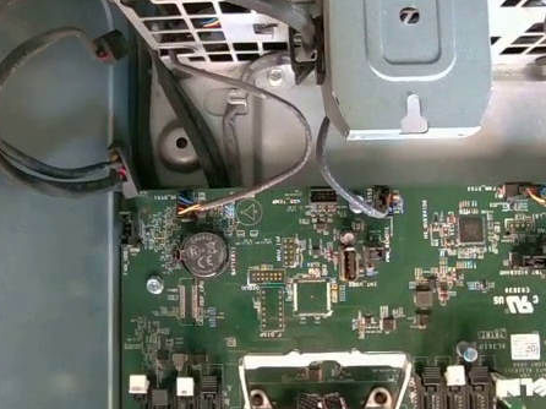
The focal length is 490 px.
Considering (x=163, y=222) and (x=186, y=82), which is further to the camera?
(x=186, y=82)

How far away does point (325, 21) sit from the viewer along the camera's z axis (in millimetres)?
152

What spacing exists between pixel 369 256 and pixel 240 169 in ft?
0.25

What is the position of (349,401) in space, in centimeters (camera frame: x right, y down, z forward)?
(3.4, 8.8, 21.7)

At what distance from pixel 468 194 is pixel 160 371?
0.534ft

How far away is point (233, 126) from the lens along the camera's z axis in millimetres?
243

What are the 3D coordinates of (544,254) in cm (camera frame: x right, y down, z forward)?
(12.3, 2.2, 21.5)

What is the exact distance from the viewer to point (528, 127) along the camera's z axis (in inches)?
9.23

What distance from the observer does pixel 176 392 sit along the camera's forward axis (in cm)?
21.4

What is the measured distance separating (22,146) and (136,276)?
0.306 ft

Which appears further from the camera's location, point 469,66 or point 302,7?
point 302,7

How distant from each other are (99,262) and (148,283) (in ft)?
0.08

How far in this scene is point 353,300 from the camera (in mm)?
221

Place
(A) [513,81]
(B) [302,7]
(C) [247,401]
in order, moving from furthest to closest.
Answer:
1. (A) [513,81]
2. (C) [247,401]
3. (B) [302,7]

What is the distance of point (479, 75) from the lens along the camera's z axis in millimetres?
143

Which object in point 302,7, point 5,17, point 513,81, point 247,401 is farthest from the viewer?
point 513,81

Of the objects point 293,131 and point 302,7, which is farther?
point 293,131

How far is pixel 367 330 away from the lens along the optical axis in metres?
0.22

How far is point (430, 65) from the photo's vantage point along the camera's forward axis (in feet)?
0.47

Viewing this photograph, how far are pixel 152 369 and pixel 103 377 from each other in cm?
2.2

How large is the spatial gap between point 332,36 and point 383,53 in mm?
16

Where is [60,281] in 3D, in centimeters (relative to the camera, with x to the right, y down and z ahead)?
(-7.6, 2.8, 17.5)

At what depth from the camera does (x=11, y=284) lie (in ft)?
0.47
